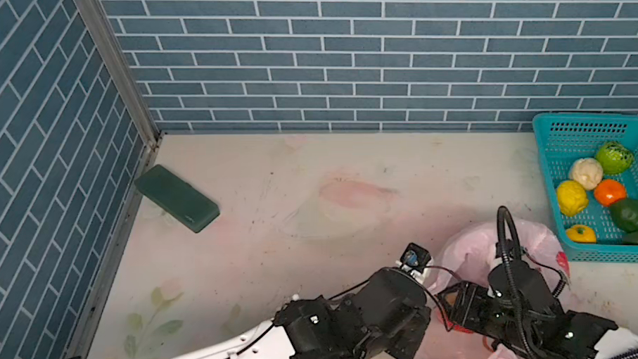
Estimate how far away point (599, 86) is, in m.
1.179
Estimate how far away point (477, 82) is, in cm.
116.9
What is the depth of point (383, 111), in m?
1.236
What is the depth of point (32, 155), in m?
0.850
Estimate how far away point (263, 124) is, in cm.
127.1
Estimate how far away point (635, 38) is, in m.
1.083
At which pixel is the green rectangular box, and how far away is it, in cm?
(173, 196), 112.1 cm
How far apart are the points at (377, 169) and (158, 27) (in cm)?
54.3
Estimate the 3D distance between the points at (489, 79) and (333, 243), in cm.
50.2
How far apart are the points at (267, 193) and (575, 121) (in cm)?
69.6
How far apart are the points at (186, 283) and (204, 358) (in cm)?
55.0
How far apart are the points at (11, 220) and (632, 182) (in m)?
1.173
